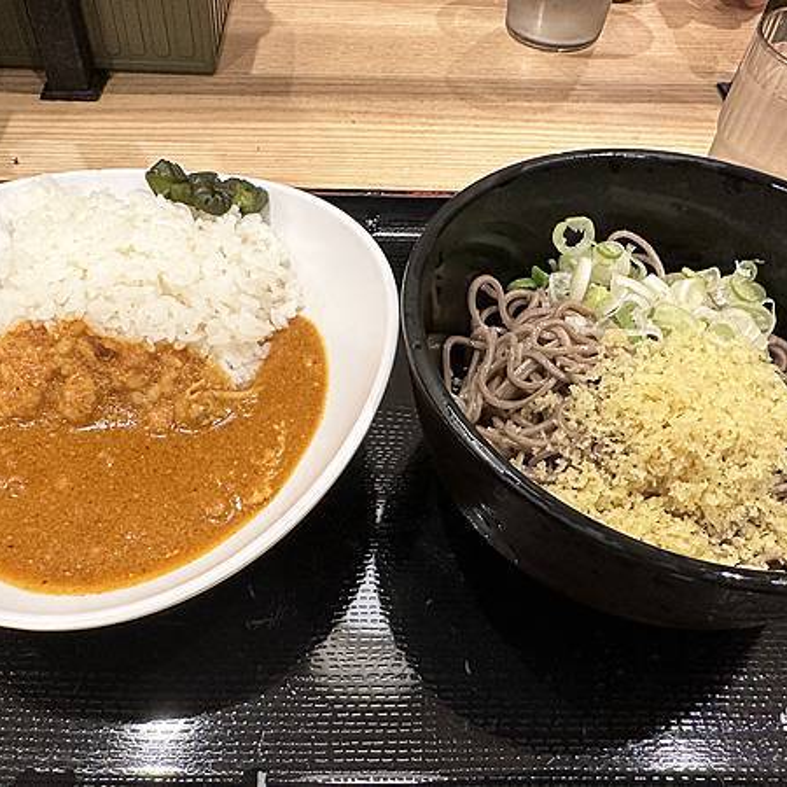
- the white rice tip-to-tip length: 4in
